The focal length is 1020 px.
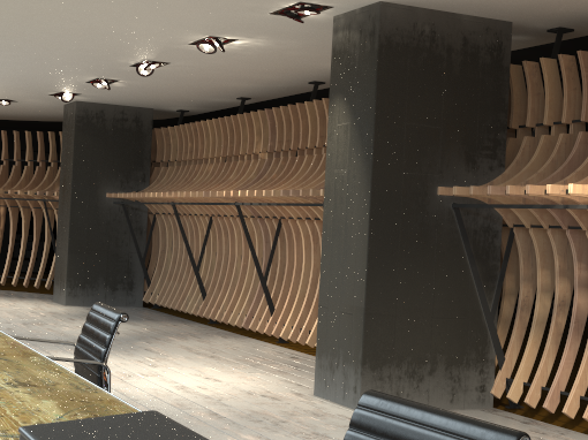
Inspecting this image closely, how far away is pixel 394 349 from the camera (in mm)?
7072

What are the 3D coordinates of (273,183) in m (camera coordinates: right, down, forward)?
(-0.21, -0.38, 10.69)

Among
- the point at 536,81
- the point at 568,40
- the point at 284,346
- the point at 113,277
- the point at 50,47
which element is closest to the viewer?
the point at 536,81

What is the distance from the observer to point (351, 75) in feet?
23.8

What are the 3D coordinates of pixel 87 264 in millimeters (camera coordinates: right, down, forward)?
(-2814, 605, 13741)

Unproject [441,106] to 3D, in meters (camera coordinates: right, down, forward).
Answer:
(1.02, -0.79, 7.22)

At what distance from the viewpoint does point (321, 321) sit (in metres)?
7.46

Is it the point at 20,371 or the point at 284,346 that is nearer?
the point at 20,371

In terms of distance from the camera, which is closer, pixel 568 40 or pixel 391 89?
pixel 391 89

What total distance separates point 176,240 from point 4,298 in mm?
2642

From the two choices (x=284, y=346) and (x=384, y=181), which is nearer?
(x=384, y=181)

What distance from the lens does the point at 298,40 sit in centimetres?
856

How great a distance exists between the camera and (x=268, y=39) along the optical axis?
856 cm

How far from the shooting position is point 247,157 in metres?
12.0

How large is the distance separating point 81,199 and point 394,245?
7535 millimetres

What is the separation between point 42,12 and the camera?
7.76 m

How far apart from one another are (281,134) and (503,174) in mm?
4069

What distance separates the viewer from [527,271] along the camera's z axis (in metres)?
7.57

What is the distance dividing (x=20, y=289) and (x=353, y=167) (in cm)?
1028

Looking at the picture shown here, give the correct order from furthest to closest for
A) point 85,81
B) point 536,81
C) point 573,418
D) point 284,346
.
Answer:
1. point 85,81
2. point 284,346
3. point 536,81
4. point 573,418

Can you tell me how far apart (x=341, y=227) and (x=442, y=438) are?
5240 millimetres

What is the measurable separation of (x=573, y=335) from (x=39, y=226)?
10.6m

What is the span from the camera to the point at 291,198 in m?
9.96
